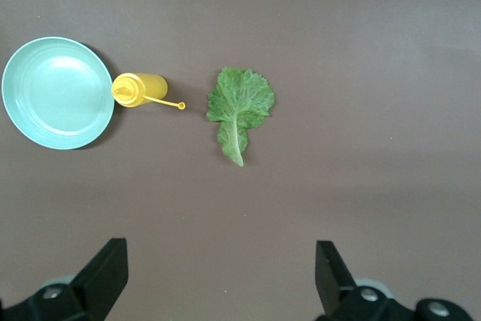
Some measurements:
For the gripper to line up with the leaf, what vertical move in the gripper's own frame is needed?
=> Up by 7.0 cm.
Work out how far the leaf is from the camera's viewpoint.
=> About 57.4 cm.
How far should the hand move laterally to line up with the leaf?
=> Right by 0.9 cm.
